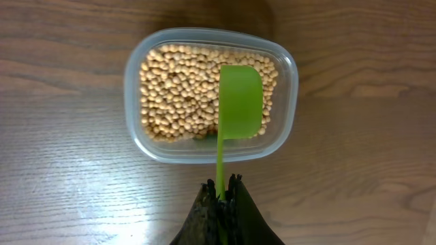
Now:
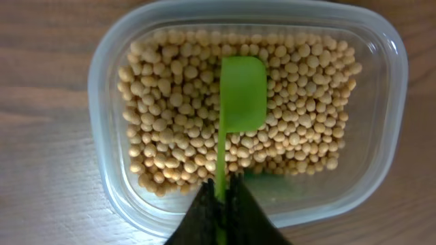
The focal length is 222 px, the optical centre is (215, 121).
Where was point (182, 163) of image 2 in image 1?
[170, 123]
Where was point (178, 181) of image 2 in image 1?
[167, 134]
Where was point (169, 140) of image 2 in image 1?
[164, 107]
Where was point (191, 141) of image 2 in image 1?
[176, 110]
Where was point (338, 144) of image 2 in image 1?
[266, 119]
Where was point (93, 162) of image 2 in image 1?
[105, 125]
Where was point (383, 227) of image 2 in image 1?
[305, 188]
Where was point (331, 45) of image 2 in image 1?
[260, 59]
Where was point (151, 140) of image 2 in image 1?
[153, 106]
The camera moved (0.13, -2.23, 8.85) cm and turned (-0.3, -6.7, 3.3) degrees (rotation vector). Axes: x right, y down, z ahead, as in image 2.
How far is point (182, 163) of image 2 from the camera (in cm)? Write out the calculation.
In image 1: (170, 123)
Lens distortion: small
With the camera's turn undone = (170, 123) rotated by (0.3, 6.7, -3.3) degrees = (197, 124)
Parallax in y = 124 - 163 = -39 px
Pixels from centre = 124 - 121 = 3 px
Depth = (focal length × move down - pixels from centre × move ahead) / parallax = (222 × (-2.23) - 3 × 8.85) / (-39) = (-495.06 - 26.55) / (-39) = -521.61 / (-39) = 13.4 cm
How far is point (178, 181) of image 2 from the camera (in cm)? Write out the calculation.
In image 1: (167, 134)
Lens distortion: small
With the camera's turn undone = (167, 134) rotated by (0.3, 6.7, -3.3) degrees = (194, 135)
Parallax in y = 135 - 181 = -46 px
Pixels from centre = 135 - 121 = 14 px
Depth = (focal length × move down - pixels from centre × move ahead) / parallax = (222 × (-2.23) - 14 × 8.85) / (-46) = (-495.06 - 123.9) / (-46) = -618.96 / (-46) = 13.5 cm
